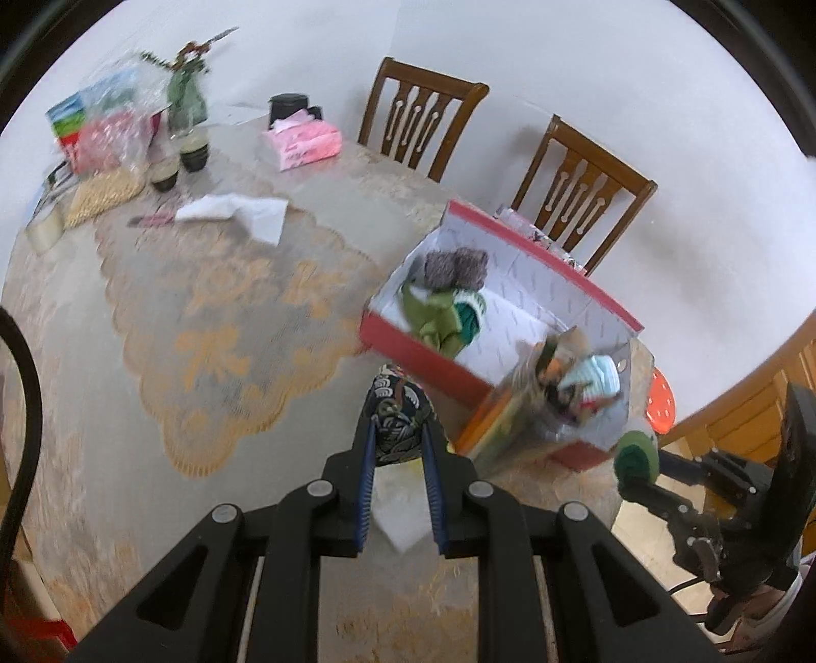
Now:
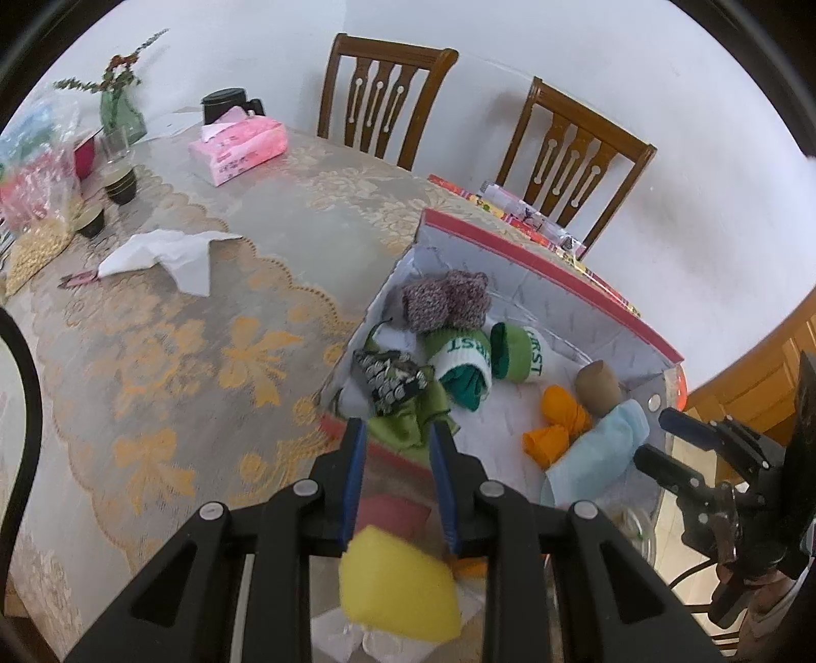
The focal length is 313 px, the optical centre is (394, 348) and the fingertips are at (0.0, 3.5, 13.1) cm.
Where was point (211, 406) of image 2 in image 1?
[274, 315]
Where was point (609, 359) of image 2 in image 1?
[582, 325]
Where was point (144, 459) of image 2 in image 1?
[205, 348]
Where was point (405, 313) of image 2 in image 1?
[425, 275]
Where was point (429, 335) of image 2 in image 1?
[440, 291]
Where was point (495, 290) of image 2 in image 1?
[495, 266]
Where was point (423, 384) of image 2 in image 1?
[443, 306]
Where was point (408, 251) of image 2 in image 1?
[433, 231]
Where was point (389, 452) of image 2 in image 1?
[419, 344]
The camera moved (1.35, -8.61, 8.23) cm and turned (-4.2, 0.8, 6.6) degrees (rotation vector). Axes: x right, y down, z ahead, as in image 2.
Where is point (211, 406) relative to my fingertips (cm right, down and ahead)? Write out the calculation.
In image 1: (274, 315)
Lens distortion: too large to triangulate
Estimated depth ≈ 21.3 cm
Right of the camera ≈ -14.3 cm
Down from the camera ≈ 4.5 cm
From the fingertips = (right, down, depth) - fingertips = (-14.3, 4.5, 21.3) - (0.0, 3.5, 13.1) = (-14.3, 1.0, 8.2) cm
Between the fingers? no
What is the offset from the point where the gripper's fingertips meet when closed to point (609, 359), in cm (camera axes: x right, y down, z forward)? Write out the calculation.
In image 1: (582, 325)
Lens distortion: too large to triangulate
Estimated depth ≈ 25.4 cm
Right of the camera ≈ 21.0 cm
Down from the camera ≈ 1.1 cm
From the fingertips = (right, down, depth) - fingertips = (21.0, 1.1, 25.4) - (0.0, 3.5, 13.1) = (21.0, -2.4, 12.3) cm
Between the fingers? no
